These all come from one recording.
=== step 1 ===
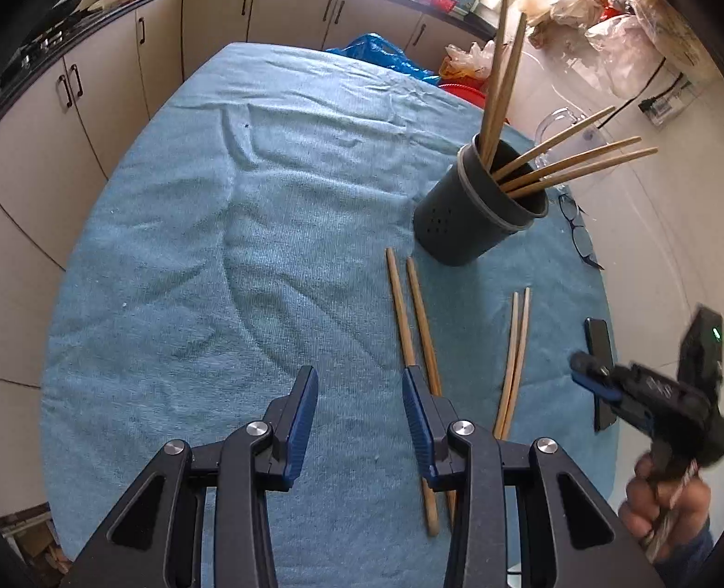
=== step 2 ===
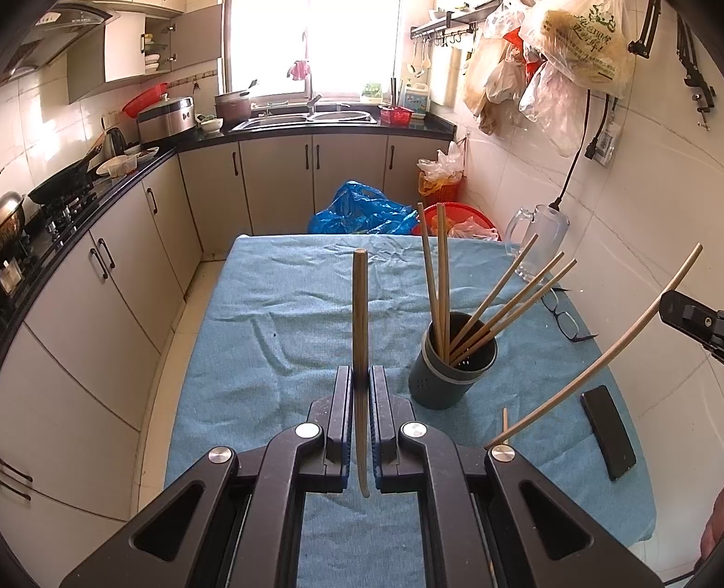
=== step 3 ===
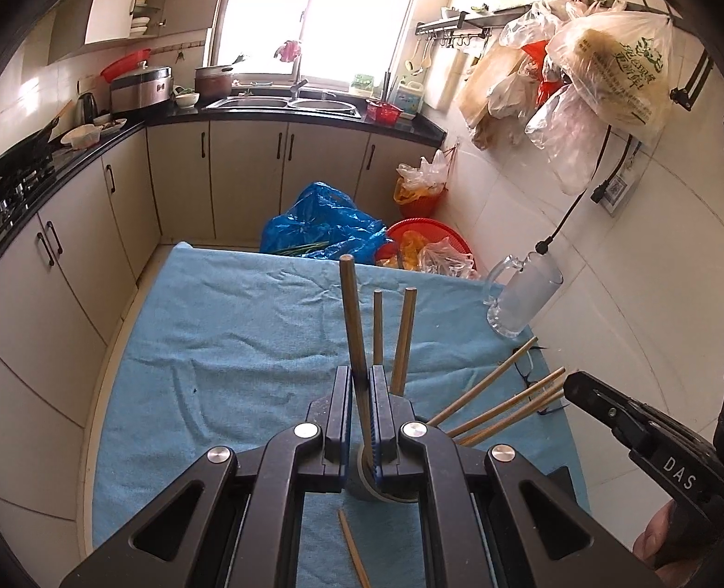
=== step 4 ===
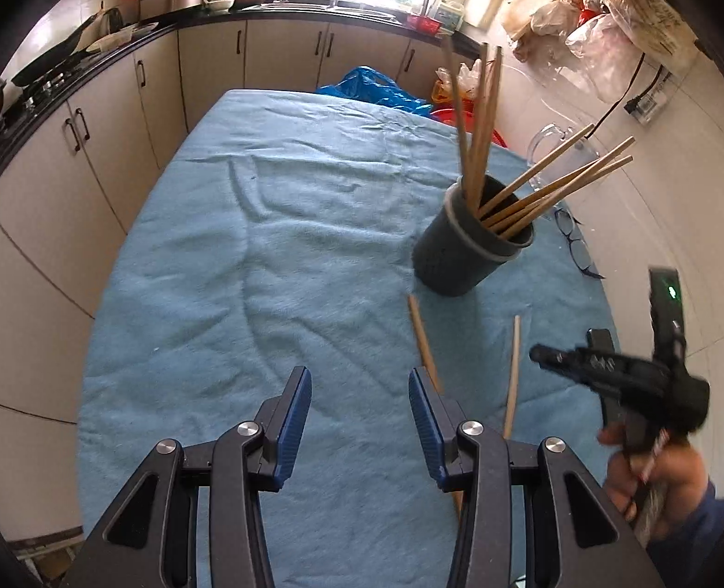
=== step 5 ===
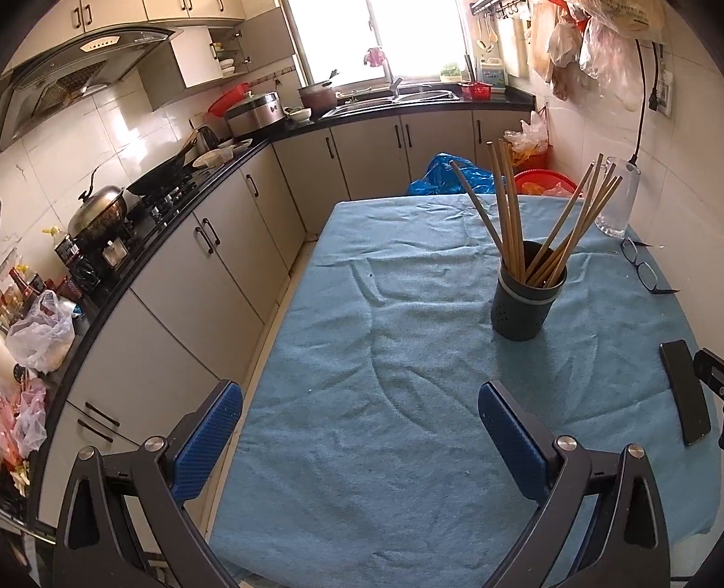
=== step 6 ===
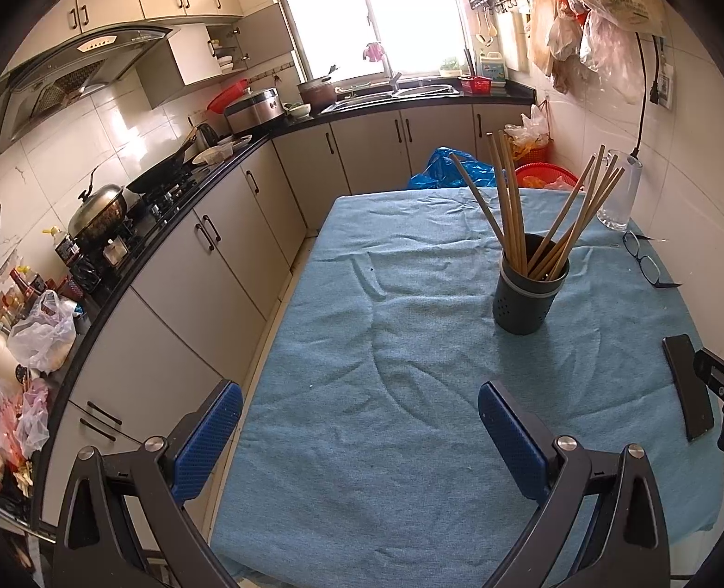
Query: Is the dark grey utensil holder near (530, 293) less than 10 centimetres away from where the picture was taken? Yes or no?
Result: No.
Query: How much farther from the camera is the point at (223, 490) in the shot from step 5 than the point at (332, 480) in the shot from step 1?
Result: 9.0 centimetres.
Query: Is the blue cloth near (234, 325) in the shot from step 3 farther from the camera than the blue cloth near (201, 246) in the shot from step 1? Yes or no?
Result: Yes.
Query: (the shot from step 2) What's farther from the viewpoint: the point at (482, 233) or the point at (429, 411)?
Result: The point at (482, 233).
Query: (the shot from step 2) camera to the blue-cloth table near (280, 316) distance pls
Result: 41.3 centimetres.
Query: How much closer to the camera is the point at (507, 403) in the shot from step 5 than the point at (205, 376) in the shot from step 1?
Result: 6.9 centimetres.
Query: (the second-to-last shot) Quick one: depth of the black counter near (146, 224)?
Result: 85.1 centimetres.
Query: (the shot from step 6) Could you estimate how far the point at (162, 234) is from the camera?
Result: 75.1 centimetres.
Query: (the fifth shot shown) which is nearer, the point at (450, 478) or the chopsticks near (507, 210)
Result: The point at (450, 478).
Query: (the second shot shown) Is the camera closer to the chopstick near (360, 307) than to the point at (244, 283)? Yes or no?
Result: Yes.
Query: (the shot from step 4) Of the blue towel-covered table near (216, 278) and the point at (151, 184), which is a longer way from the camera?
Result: The point at (151, 184).
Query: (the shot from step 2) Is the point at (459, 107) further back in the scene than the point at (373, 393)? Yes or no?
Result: Yes.
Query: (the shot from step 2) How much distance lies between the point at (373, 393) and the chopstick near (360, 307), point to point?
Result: 3.3 centimetres.
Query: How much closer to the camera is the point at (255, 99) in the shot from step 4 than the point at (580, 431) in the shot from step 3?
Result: 6.5 centimetres.
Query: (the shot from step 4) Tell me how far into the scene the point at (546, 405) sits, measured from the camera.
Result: 24.6 centimetres.
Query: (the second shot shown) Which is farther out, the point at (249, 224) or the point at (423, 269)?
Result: The point at (249, 224).
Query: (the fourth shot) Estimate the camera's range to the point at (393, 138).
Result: 38.8 centimetres.
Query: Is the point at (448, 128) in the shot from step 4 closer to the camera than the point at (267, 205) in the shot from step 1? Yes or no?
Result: No.
